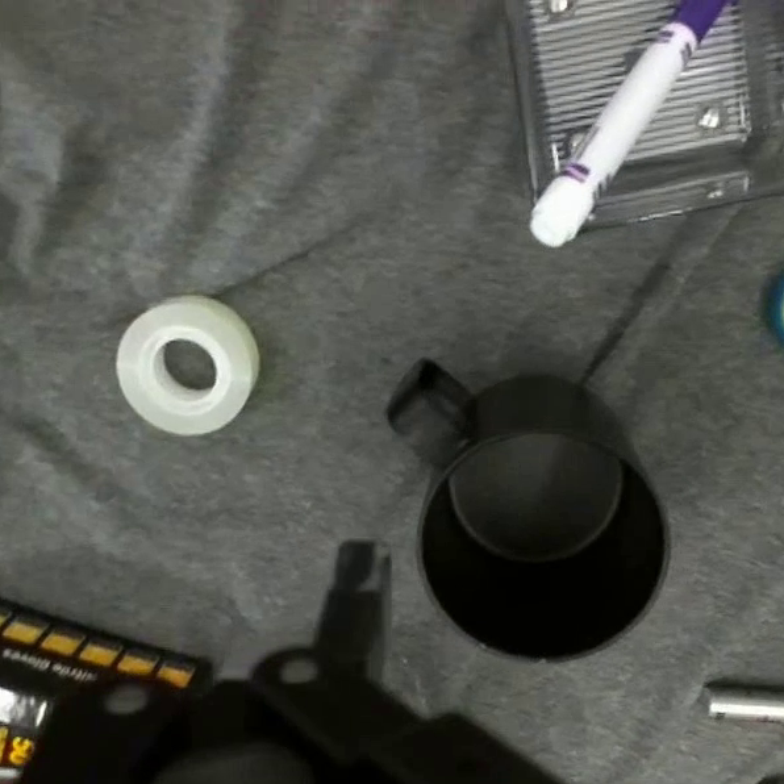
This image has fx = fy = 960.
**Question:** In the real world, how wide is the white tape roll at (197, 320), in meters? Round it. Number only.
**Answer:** 0.06

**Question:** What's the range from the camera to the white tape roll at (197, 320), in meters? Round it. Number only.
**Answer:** 0.38

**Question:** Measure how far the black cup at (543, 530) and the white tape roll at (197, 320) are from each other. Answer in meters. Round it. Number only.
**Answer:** 0.16

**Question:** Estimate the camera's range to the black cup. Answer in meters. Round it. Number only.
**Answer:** 0.41

